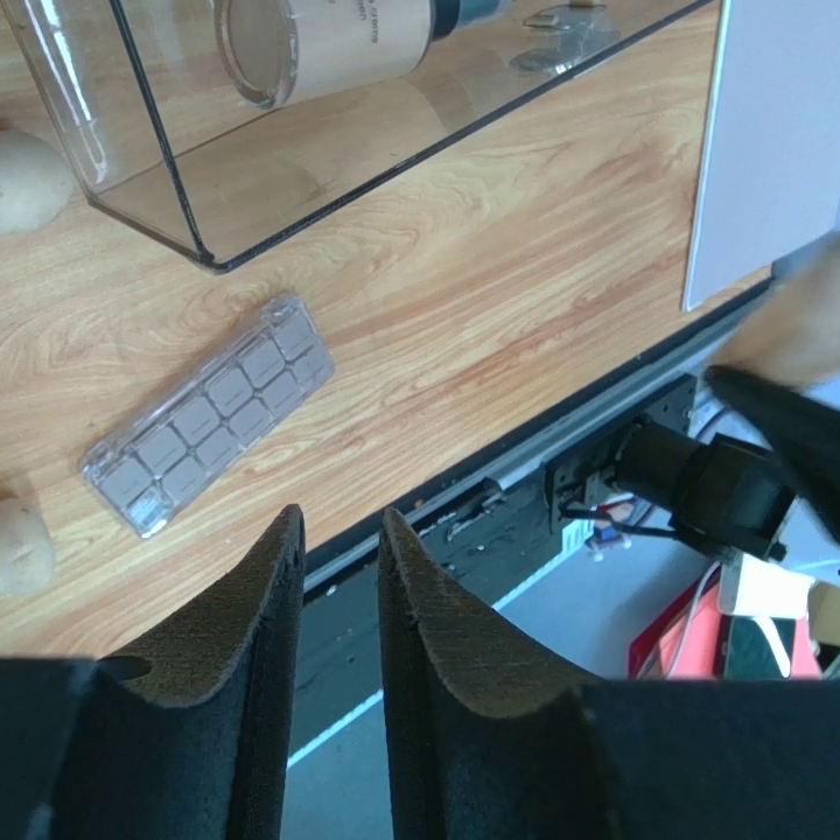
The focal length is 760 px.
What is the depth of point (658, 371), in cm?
63.8
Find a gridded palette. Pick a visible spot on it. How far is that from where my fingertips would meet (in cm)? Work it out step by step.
Where the fingertips would meet: at (340, 524), depth ~ 14.9 cm
Gridded palette: at (160, 459), depth ~ 34.7 cm
Forward = object depth - fingertip depth = 34.7 - 14.9 = 19.8 cm
Right of the fingertips ~ -8.3 cm
Down from the fingertips ~ -0.5 cm
Total distance = sqrt(forward**2 + right**2 + down**2) = sqrt(19.8**2 + (-8.3)**2 + (-0.5)**2) = 21.5 cm
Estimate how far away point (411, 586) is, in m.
0.102
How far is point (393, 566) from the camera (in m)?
0.113
